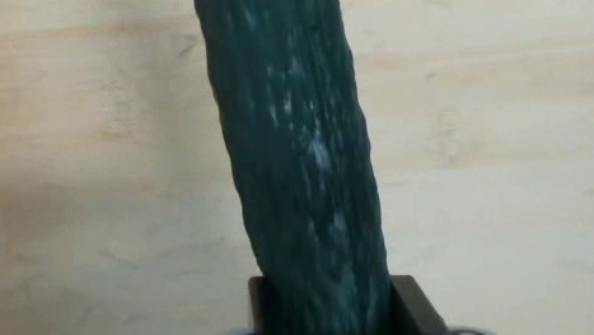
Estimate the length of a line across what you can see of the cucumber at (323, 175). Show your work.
Actual size: about 3.1 cm
Edge pixels: (240, 193), (372, 166)
Apparent size = sqrt((372 - 240)^2 + (193 - 166)^2) = 135 px
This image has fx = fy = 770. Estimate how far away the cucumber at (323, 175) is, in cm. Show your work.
Distance from the camera = focal length * actual size / apparent size = 770 * 3.1 / 135 = 17.7 cm
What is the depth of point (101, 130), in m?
0.318
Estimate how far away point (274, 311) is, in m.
0.172
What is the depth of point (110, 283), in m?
0.311
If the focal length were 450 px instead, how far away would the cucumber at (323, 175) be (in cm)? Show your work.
Distance from the camera = focal length * actual size / apparent size = 450 * 3.1 / 135 = 10.3 cm
